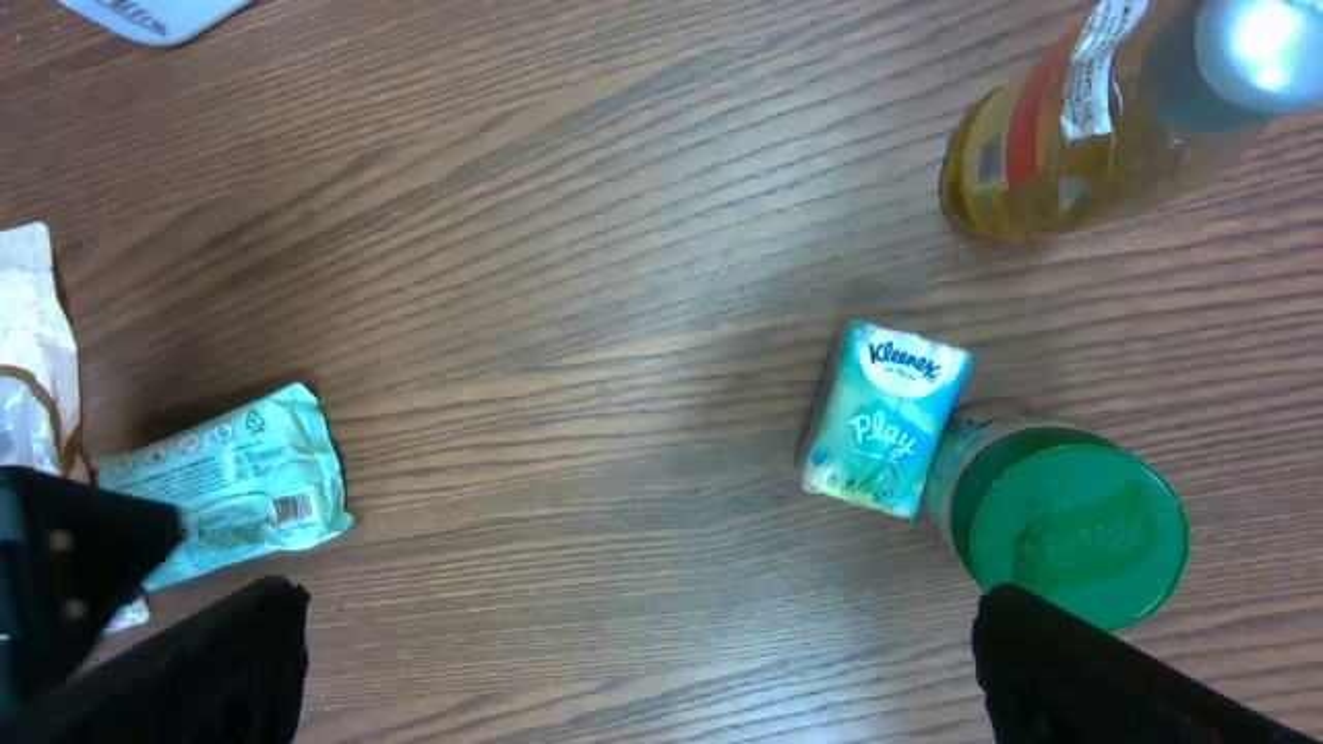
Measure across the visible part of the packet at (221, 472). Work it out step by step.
Actual span ~ 7.2 cm
Edges: (202, 425), (256, 557)
Apparent span = sqrt((256 - 202)**2 + (557 - 425)**2) = 143 px
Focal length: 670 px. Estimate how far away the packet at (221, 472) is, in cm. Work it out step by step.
Depth = focal length * actual span / apparent span = 670 * 7.2 / 143 = 33.7 cm
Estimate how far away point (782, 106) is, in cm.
28.9
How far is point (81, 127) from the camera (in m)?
0.35
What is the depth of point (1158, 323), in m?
0.27
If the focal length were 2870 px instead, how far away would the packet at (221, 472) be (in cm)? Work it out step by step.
Depth = focal length * actual span / apparent span = 2870 * 7.2 / 143 = 144.5 cm
